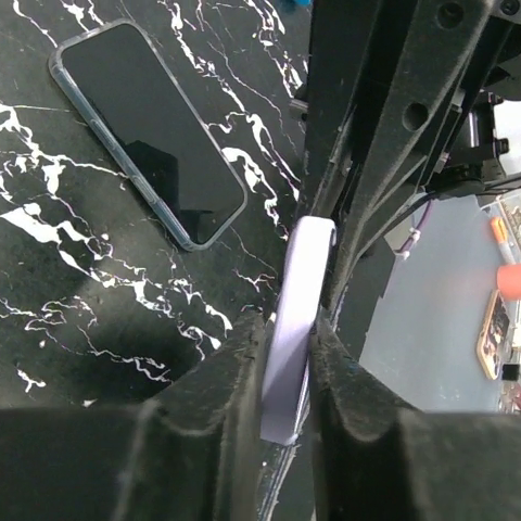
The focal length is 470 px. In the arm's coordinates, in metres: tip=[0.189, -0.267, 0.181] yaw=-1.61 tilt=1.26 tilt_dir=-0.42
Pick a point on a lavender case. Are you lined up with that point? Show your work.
Lavender case: at (299, 315)
Where the gripper would land, going straight down: (55, 338)
Gap right in the picture ~ -0.005 m (measured parallel to the ground, though from here the point appears right of the landing spot)
Gap up in the picture ~ 0.001 m
Picture right, in the arm's axes = (cos(yaw), sin(yaw)) = (cos(-1.61), sin(-1.61)) = (-0.039, -0.999)
Picture up, in the arm's axes = (-sin(yaw), cos(yaw)) = (0.999, -0.039)
Move = gap right * picture right + gap up * picture up = -0.005 * (-0.039, -0.999) + 0.001 * (0.999, -0.039) = (0.001, 0.005) m
New position = tip + move = (0.189, -0.267) + (0.001, 0.005) = (0.190, -0.262) m
Distance to move = sqrt(0.001**2 + 0.005**2) = 0.005 m
Lined up (within 0.02 m)? 0.005 < 0.02, so yes
